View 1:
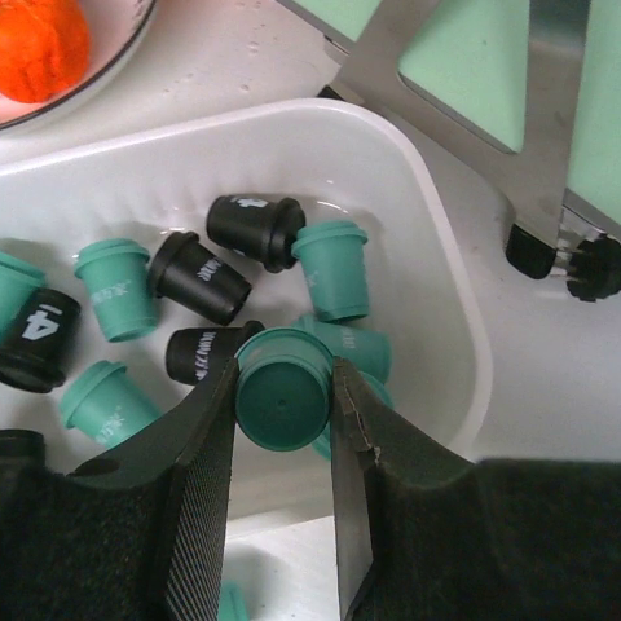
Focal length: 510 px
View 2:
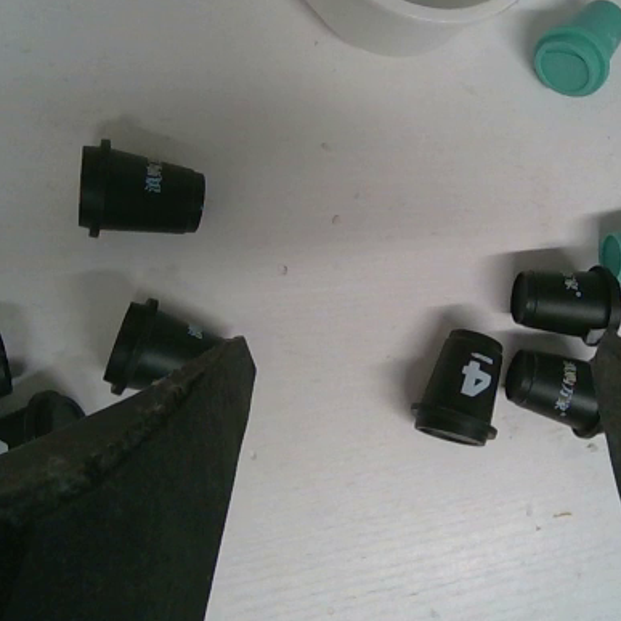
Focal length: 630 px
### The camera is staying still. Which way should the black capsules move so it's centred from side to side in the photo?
left

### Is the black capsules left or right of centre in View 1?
left

